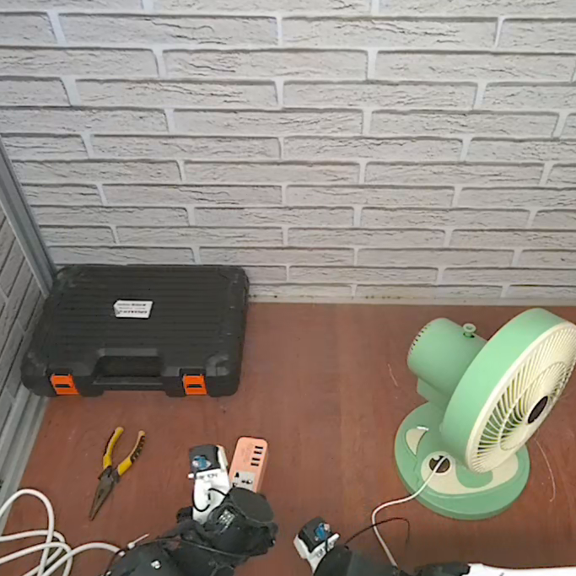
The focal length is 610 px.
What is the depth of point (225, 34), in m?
0.867
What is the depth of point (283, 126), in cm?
97.8
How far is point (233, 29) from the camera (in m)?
0.862
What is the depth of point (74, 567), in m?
0.885
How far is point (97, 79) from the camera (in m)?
0.920
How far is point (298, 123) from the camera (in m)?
0.977
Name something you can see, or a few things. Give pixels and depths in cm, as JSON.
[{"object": "black plastic tool case", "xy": [175, 327], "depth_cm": 110.3}, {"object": "yellow handled pliers", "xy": [110, 473], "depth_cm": 97.7}]
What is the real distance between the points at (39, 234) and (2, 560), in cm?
57.9
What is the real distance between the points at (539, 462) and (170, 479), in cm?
60.0
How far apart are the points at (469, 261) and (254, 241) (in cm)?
42.1
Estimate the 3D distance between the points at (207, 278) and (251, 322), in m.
0.120
